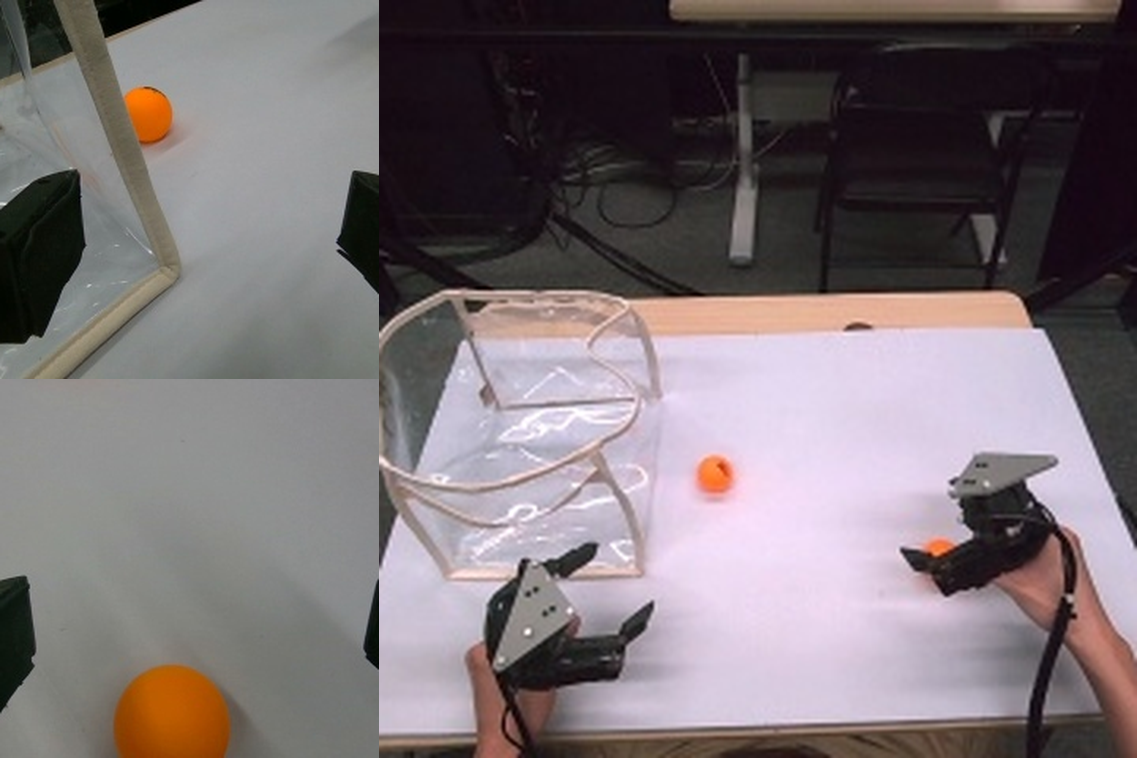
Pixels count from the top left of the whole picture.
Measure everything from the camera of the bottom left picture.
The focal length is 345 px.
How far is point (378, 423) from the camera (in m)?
0.226
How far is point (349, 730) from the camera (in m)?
0.139
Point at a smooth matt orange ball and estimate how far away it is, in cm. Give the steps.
Pixel: (173, 713)
Edge pixels: (116, 711), (228, 711)
Span in pixels = 228 - 116 = 112 px
Physical span ≈ 3.7 cm
Distance from the camera = focal length · physical span / span in pixels = 345 · 3.7 / 112 = 11.4 cm
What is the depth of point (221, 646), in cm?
15.2
